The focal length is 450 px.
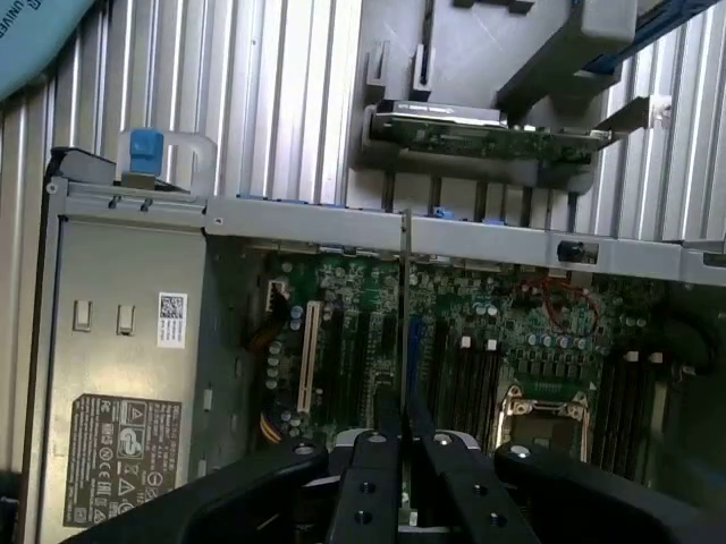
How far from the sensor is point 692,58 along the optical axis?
38.4cm

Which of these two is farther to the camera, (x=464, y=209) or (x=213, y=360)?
(x=464, y=209)

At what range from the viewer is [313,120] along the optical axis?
1.204 feet

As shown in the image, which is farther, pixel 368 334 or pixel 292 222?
pixel 368 334

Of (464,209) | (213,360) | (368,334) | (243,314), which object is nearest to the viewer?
(213,360)

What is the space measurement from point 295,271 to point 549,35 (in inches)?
11.26

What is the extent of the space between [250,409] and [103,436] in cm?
15.1

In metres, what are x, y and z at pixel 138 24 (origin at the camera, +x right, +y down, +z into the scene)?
(-0.181, -0.205, 0.358)

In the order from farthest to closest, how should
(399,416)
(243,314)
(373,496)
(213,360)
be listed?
(243,314) → (213,360) → (399,416) → (373,496)

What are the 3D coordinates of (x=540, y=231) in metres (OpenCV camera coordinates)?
(0.084, -0.021, 0.209)

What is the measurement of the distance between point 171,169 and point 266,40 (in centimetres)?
13.1

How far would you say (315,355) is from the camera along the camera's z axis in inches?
14.03

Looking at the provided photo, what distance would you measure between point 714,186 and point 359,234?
1.202 ft

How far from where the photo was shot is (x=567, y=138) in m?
0.30

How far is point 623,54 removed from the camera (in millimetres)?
308

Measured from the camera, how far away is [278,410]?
1.162ft

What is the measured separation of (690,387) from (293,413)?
0.31 meters

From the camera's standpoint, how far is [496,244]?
20.8 cm

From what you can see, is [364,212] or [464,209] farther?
[464,209]

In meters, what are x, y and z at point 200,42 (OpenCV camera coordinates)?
(-0.132, -0.192, 0.361)

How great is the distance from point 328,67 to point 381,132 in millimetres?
93

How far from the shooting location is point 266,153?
1.200 feet

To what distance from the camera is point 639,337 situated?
369 mm
